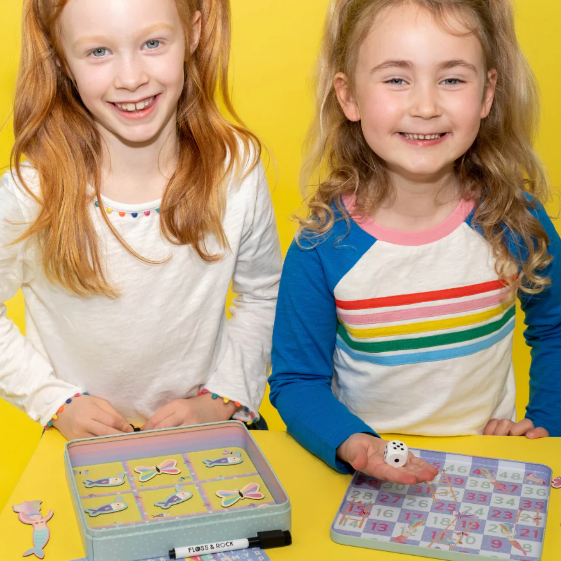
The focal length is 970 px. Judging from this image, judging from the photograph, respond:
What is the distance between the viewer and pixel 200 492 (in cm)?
109

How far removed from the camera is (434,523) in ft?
3.45

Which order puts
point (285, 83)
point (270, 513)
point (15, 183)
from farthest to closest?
1. point (285, 83)
2. point (15, 183)
3. point (270, 513)

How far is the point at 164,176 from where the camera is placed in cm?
144

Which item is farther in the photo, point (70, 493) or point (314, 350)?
point (314, 350)

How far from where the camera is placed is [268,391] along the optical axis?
2726mm

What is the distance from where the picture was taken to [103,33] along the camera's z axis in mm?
1273

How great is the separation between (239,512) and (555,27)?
217cm

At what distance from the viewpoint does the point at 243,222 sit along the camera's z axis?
1.47 metres

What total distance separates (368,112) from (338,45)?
16 cm

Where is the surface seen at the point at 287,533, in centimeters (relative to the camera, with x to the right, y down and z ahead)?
(1, 27, 102)

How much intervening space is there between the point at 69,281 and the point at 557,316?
72 cm

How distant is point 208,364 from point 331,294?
0.26 meters

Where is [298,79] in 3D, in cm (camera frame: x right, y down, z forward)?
(5, -57, 279)

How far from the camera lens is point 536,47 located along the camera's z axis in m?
2.77

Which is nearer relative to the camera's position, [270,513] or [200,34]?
[270,513]

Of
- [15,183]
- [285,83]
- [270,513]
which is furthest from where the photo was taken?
[285,83]

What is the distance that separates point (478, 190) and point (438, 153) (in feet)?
0.39

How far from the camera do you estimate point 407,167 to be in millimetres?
1318

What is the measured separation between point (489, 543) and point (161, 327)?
629mm

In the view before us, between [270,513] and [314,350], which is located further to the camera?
[314,350]

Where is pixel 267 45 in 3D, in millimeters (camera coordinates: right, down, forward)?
(-37, -669, 2776)

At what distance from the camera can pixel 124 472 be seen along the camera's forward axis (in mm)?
1128
